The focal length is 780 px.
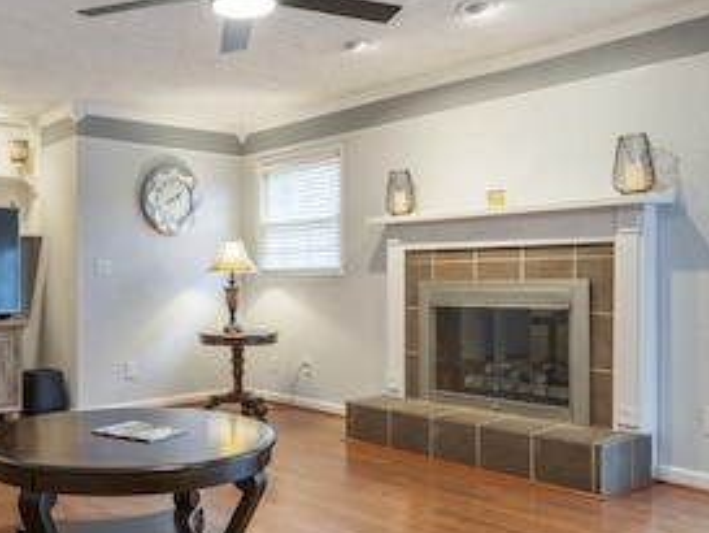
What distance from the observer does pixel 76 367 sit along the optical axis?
5.37 metres

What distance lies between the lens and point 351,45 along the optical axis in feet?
14.4

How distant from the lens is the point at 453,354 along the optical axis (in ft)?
16.2

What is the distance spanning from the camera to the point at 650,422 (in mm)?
4175

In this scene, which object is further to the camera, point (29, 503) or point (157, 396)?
point (157, 396)

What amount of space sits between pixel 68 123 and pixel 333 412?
2.87 meters

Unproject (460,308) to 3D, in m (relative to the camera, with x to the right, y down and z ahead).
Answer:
(0.60, 0.24, 4.88)

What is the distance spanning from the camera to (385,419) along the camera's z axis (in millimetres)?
4683

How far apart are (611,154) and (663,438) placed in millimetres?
1445

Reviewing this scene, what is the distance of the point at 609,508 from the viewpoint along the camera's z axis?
12.2 feet

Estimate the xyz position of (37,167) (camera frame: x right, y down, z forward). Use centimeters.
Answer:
(-252, -78, 582)

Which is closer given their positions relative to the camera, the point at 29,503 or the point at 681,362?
the point at 29,503

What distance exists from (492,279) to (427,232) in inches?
21.3

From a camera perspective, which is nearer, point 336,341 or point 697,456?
point 697,456

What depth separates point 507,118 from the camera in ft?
15.7

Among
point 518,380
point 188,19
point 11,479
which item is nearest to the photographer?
point 11,479

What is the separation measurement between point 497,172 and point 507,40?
0.77 metres

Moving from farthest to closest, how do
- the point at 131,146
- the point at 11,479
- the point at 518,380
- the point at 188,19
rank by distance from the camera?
the point at 131,146
the point at 518,380
the point at 188,19
the point at 11,479

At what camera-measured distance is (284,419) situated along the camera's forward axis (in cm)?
556

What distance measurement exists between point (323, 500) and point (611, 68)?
2.67 meters

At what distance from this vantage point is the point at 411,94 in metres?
5.26

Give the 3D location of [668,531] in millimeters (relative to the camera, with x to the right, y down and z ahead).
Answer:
(1216, 1050, 3436)

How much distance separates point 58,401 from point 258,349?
5.49 feet
